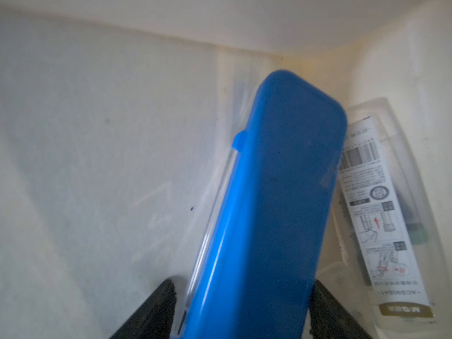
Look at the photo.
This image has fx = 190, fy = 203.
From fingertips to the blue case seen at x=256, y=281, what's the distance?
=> 1.3 inches
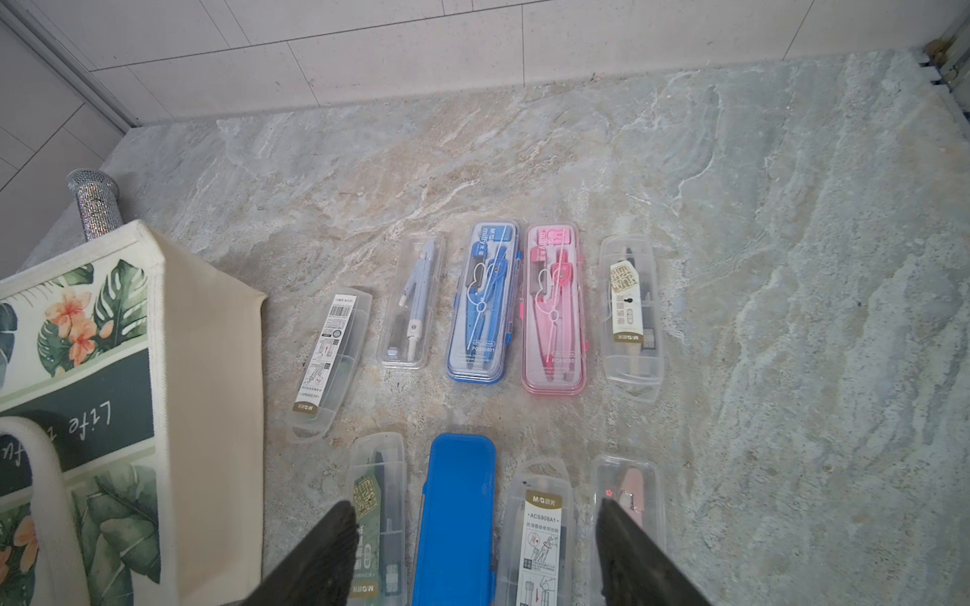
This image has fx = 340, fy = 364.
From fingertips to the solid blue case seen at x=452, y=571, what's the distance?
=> 6.9 inches
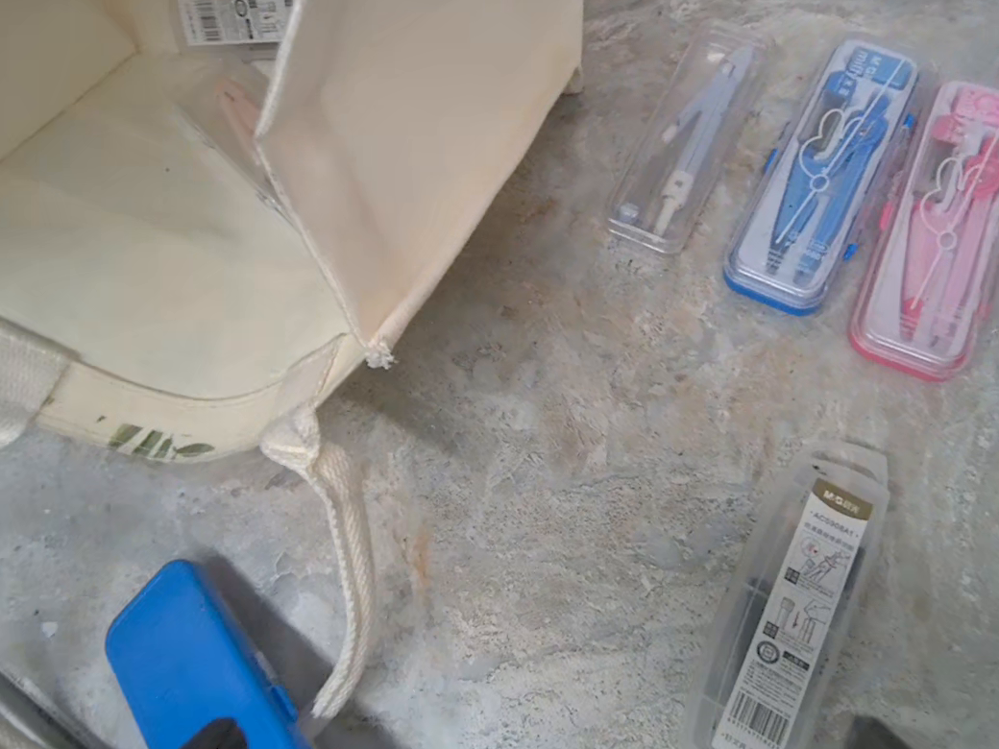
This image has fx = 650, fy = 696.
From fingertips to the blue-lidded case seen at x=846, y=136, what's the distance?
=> 12.7 inches
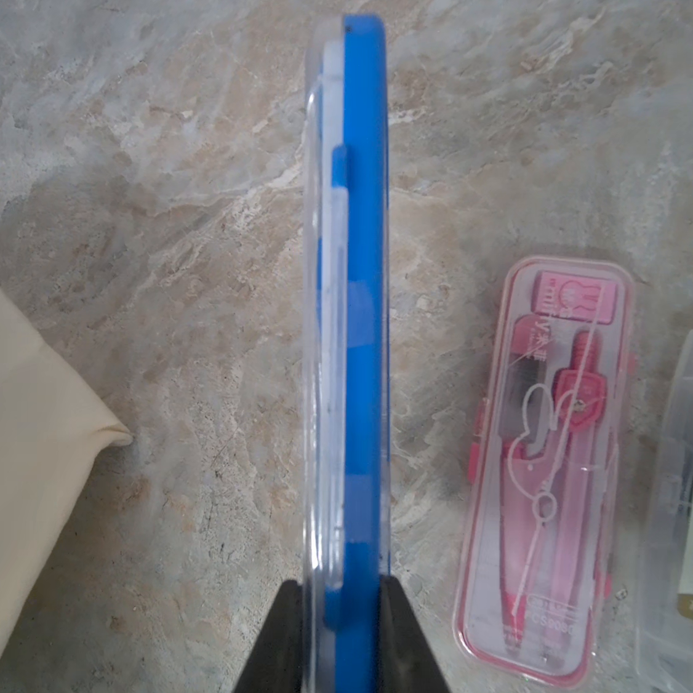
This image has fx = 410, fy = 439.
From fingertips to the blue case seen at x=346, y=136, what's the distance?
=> 3.7 inches
